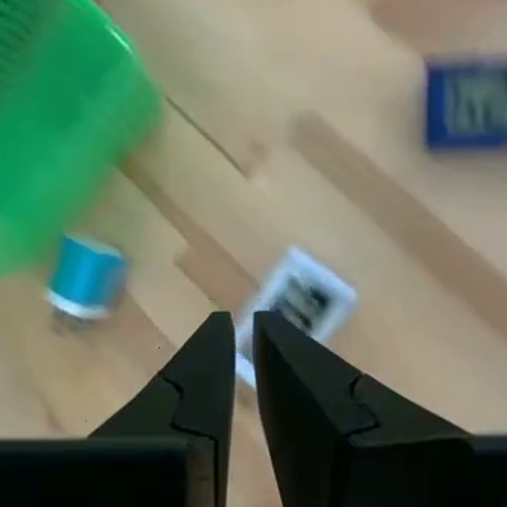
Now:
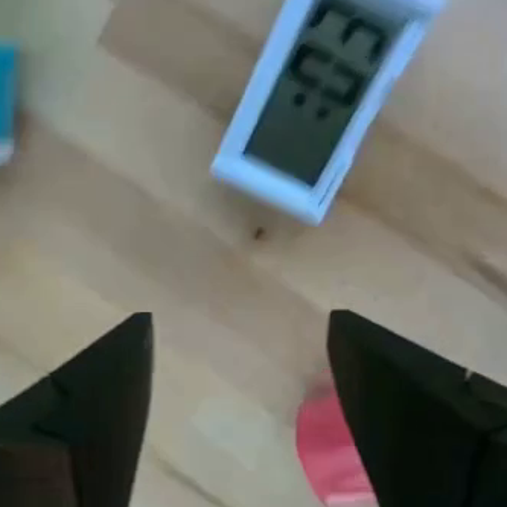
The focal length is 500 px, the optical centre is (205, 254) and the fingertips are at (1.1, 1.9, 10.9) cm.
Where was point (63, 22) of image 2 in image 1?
[158, 248]
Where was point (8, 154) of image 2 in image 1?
[105, 314]
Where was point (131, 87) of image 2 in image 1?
[186, 291]
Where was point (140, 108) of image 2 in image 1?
[189, 306]
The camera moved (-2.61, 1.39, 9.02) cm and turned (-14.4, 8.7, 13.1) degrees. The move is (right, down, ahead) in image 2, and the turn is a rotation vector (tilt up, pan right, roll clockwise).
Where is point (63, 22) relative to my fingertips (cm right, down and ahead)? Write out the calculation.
Match in image 1: (158, 248)
Lens distortion: small
With the camera's turn undone = (158, 248) rotated by (14.4, -8.7, -13.1) degrees = (62, 139)
Shift in y = 139 - 22 = 117 px
Pixels from centre = 139 - 254 = -115 px
Depth = (focal length × move down - pixels from centre × move ahead) / shift = (500 × 1.39 - (-115) × 9.02) / 117 = (695 - (-1037.3)) / 117 = 1732.3 / 117 = 14.8 cm
Right of the camera = (x - centre x) × depth / focal length = (63 - 205) × 14.8 / 500 = -4.2 cm
Down from the camera = (y - centre y) × depth / focal length = (22 - 254) × 14.8 / 500 = -6.9 cm
Offset = (right, down, depth) - fingertips = (-4.2, -6.9, 14.8) - (1.1, 1.9, 10.9) = (-5.3, -8.8, 3.9) cm
Between the fingers? no
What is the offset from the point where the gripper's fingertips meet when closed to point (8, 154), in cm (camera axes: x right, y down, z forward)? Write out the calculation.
Match in image 1: (105, 314)
Lens distortion: small
With the camera's turn undone = (105, 314) rotated by (14.4, -8.7, -13.1) degrees = (26, 219)
Shift in y = 219 - 154 = 65 px
Pixels from centre = 219 - 254 = -35 px
Depth = (focal length × move down - pixels from centre × move ahead) / shift = (500 × 1.39 - (-35) × 9.02) / 65 = (695 - (-315.7)) / 65 = 1010.7 / 65 = 15.5 cm
Right of the camera = (x - centre x) × depth / focal length = (8 - 205) × 15.5 / 500 = -6.1 cm
Down from the camera = (y - centre y) × depth / focal length = (154 - 254) × 15.5 / 500 = -3.1 cm
Offset = (right, down, depth) - fingertips = (-6.1, -3.1, 15.5) - (1.1, 1.9, 10.9) = (-7.2, -5.0, 4.6) cm
Between the fingers? no
